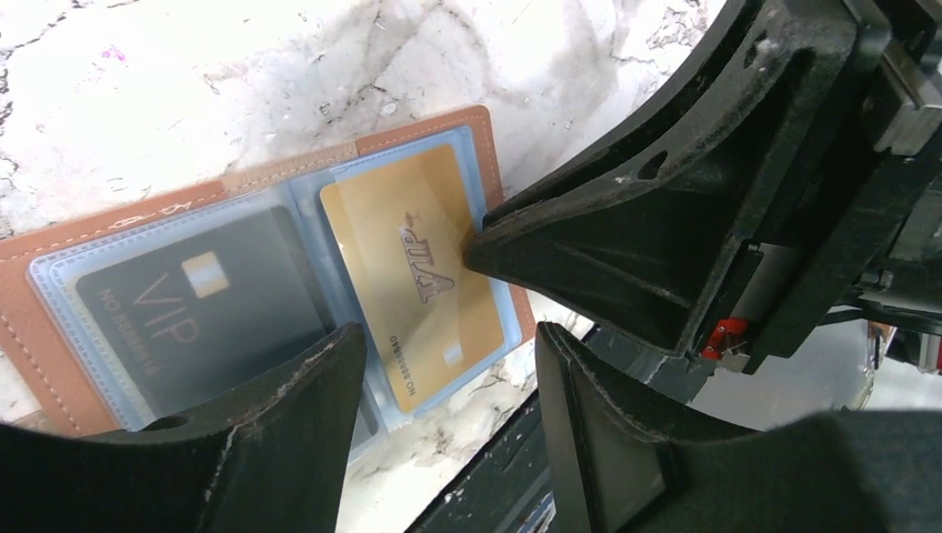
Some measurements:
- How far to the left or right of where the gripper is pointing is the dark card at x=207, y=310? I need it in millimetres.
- 71 mm to the left
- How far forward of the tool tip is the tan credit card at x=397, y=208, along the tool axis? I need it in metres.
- 0.048 m
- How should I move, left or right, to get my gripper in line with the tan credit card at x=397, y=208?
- Left
